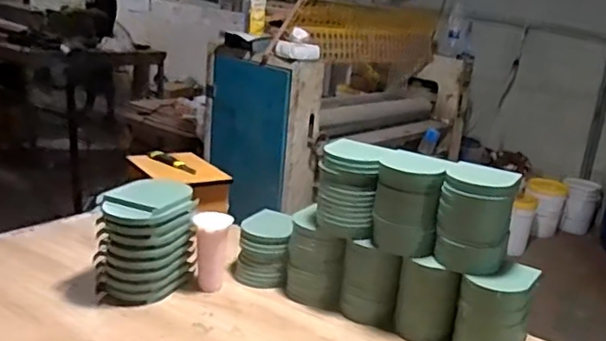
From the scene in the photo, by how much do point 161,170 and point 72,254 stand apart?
1.019ft

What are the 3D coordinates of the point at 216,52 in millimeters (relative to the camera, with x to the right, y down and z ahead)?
(-381, -533, 2812)

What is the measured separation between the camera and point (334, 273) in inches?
54.83

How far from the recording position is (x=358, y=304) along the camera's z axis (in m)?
1.36

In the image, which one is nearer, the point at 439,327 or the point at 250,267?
the point at 439,327

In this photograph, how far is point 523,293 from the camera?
1.16 metres

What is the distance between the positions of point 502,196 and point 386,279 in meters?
0.32

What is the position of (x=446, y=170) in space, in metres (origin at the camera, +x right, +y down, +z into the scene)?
(0.305, -0.001, 1.244)

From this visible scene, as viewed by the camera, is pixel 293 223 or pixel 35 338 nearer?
pixel 35 338

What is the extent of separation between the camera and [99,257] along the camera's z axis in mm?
1395

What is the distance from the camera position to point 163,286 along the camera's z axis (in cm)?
140.6

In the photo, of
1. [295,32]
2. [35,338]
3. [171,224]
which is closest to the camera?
[35,338]

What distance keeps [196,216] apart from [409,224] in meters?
0.48

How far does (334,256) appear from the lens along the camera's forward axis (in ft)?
4.56

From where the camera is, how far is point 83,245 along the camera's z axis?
1.66 meters

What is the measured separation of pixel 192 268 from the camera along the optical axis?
57.37 inches

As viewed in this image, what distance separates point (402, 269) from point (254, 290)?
38.3 cm

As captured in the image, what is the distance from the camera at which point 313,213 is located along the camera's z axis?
141.1 cm

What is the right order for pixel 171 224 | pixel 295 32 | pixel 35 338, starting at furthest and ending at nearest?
pixel 295 32, pixel 171 224, pixel 35 338

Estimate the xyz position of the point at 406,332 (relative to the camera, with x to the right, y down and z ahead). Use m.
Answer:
(0.232, 0.365, 1.304)

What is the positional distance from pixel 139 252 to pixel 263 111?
4.744ft

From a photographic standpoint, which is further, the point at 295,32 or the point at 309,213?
the point at 295,32

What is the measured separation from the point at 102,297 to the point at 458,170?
83.5cm
